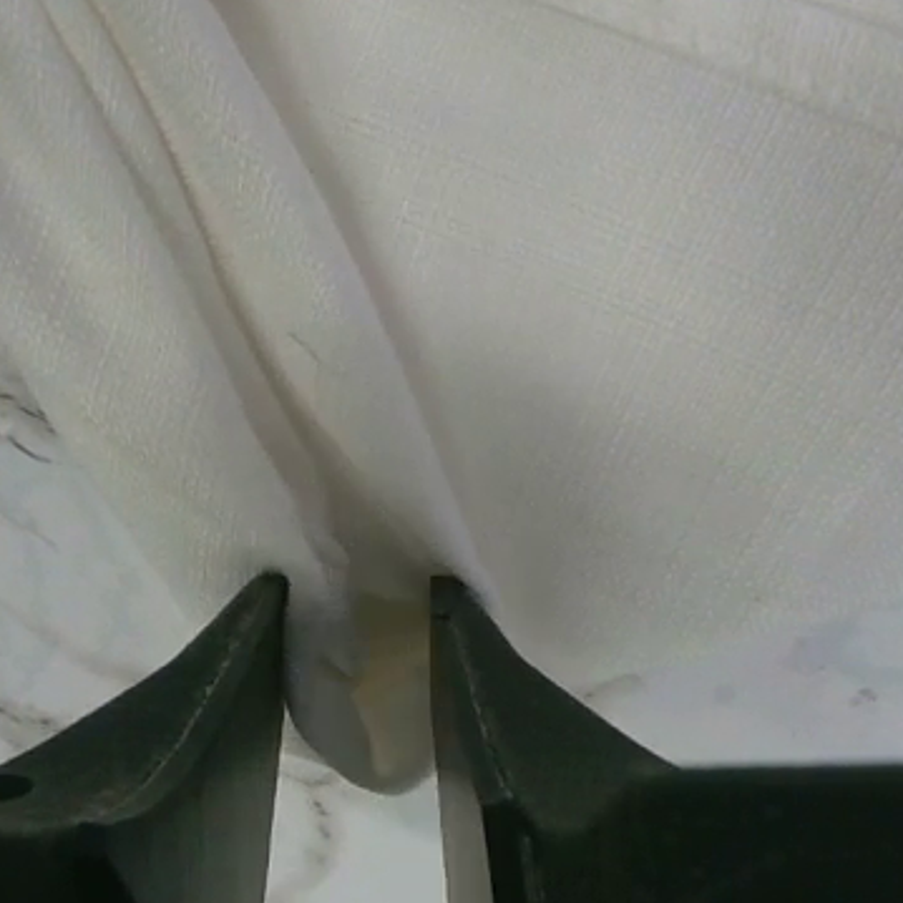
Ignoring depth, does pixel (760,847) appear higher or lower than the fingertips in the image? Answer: Lower.
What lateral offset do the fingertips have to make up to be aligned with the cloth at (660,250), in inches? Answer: 1.6 inches right.
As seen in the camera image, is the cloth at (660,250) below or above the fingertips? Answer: Above.
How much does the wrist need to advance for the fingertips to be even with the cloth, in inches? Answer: Approximately 0.9 inches.
